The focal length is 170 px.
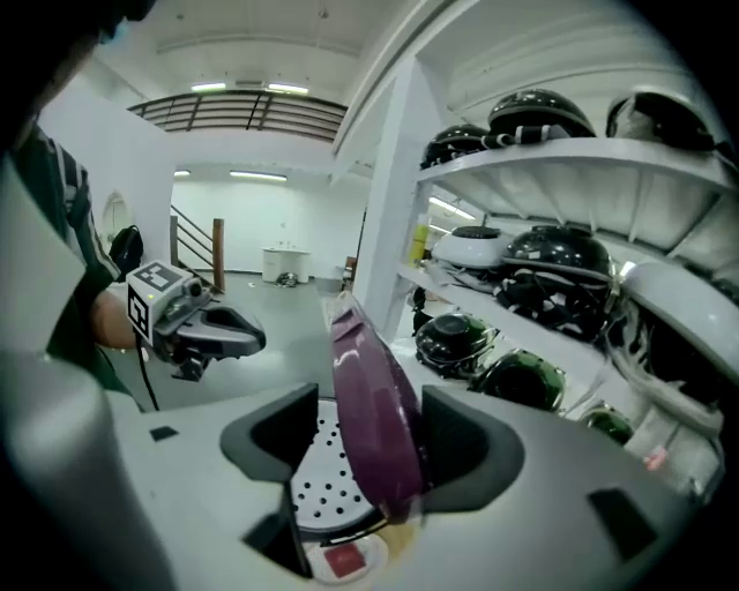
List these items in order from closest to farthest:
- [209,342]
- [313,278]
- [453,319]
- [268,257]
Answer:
[209,342], [453,319], [268,257], [313,278]

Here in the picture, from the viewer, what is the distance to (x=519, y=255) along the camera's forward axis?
0.337 meters

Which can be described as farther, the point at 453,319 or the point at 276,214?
the point at 276,214

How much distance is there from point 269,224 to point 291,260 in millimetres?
1006

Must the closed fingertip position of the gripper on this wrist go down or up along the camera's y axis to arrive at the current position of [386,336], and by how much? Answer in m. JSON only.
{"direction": "down", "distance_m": 0.166}

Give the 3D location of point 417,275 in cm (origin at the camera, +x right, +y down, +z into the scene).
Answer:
(18.3, -8.5, 65.6)

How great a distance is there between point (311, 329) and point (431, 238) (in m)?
1.930

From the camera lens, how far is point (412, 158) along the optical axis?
2.166 ft

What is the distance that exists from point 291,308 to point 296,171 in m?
3.185

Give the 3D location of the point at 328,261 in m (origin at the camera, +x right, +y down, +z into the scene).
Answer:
(-1.069, -0.922, 4.356)

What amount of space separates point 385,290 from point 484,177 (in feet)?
2.107

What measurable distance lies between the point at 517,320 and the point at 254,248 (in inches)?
181.63

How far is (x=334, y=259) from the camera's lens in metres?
4.396

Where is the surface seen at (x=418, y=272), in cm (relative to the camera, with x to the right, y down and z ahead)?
(18.6, -9.3, 64.9)

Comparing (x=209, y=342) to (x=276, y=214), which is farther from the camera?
(x=276, y=214)

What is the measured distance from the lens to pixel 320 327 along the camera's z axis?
2308mm

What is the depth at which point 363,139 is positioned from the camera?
152.5cm

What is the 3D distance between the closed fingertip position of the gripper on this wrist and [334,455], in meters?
0.366

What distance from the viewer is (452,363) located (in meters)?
0.707

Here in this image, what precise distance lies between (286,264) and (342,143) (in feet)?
8.899

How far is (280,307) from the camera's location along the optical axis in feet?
8.611

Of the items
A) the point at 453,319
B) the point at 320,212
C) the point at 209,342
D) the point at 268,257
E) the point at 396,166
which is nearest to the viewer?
the point at 209,342

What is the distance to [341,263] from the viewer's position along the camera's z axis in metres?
4.512

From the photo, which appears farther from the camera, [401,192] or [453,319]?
[453,319]

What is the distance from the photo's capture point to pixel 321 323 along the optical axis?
7.897 ft

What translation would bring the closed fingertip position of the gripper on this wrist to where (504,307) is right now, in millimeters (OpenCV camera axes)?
(328, -28, 251)

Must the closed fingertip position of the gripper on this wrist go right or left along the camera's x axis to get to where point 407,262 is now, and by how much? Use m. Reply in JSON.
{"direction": "right", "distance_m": 0.175}
